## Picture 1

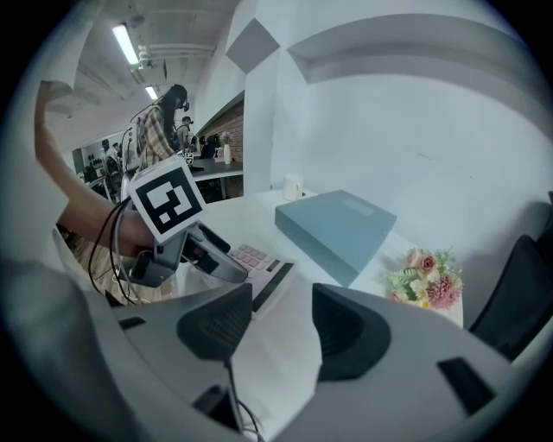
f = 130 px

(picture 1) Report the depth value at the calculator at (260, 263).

0.225 m

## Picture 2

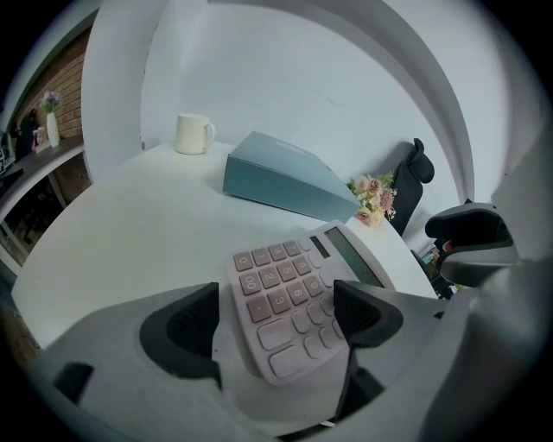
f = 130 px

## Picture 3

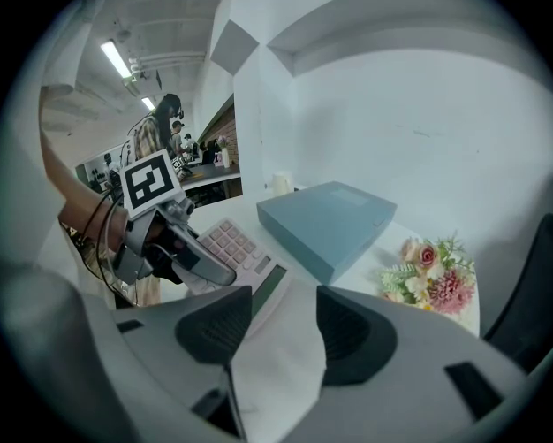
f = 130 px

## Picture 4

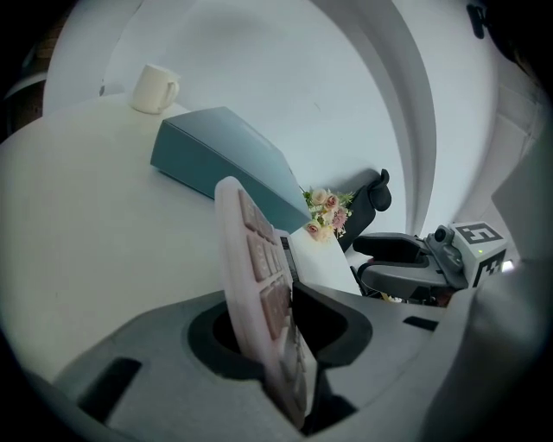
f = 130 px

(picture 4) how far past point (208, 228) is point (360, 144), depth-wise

0.368 m

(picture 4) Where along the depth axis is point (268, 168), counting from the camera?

0.205 m

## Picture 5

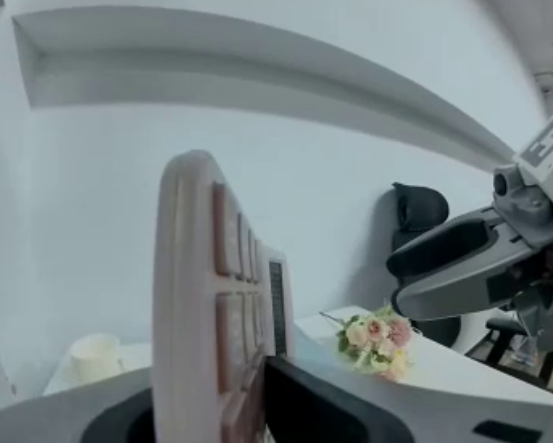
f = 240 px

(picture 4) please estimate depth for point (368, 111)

0.391 m

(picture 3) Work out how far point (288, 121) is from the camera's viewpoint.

0.595 m

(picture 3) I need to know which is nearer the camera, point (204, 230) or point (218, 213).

Point (204, 230)

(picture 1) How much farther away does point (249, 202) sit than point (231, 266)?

0.322 m

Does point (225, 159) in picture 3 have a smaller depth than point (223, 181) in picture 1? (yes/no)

Yes

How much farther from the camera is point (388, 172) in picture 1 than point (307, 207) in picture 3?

0.088 m

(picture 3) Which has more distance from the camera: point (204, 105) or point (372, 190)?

Point (204, 105)

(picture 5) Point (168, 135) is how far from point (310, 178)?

0.408 m

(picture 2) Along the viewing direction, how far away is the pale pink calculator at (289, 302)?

0.096 m

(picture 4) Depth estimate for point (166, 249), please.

0.093 m

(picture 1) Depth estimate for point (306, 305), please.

0.187 m

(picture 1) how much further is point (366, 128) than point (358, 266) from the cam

0.209 m

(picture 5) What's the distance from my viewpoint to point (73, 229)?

0.437 m

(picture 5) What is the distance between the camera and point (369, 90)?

0.796 m

